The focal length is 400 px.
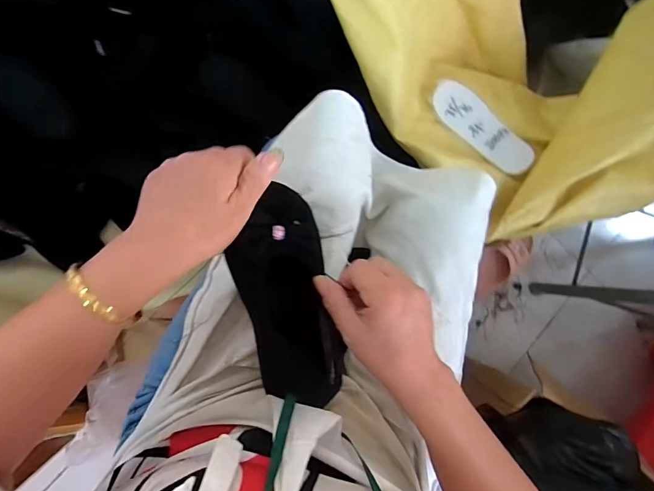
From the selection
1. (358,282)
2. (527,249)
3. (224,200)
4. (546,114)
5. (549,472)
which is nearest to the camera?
(224,200)

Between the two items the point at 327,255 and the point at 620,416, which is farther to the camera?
the point at 620,416

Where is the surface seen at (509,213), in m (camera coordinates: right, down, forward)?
(0.284, -0.051, 0.624)

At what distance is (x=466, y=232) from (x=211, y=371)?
12.49 inches

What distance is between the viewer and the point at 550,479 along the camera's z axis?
550 mm

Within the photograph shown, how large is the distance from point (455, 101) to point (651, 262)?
81.6 cm

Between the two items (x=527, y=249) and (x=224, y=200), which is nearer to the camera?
(x=224, y=200)

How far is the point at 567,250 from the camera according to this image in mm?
971

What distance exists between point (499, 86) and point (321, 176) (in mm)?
482

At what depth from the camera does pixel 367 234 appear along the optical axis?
0.52 meters

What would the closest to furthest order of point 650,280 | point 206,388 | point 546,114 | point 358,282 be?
point 358,282, point 206,388, point 546,114, point 650,280

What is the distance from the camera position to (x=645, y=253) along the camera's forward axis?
1.08 meters

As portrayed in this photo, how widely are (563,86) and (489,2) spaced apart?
12.20 inches

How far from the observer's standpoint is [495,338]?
3.091ft

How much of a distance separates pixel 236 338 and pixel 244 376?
0.04 meters

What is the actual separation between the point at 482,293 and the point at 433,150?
47.2 centimetres

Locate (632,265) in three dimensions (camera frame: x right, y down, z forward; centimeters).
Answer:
(85.4, 5.5, 111.8)

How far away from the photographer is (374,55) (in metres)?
0.57

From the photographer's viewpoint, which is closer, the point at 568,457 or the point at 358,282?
the point at 358,282

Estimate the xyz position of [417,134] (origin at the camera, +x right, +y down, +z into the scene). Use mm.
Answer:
(140, -172, 620)

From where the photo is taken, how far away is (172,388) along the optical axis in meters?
0.42

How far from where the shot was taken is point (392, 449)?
41.3 cm

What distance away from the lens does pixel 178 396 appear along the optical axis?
0.41 meters
